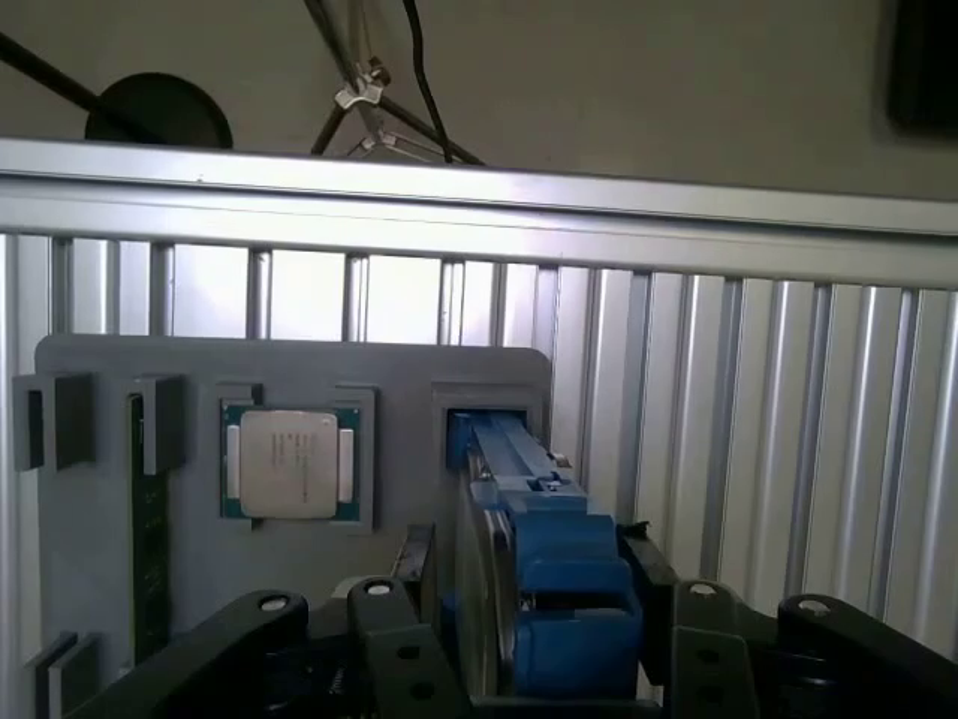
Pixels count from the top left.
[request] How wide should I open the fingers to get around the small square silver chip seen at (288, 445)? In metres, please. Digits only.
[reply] 0.038
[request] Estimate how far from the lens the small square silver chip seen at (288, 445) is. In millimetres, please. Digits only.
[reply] 225
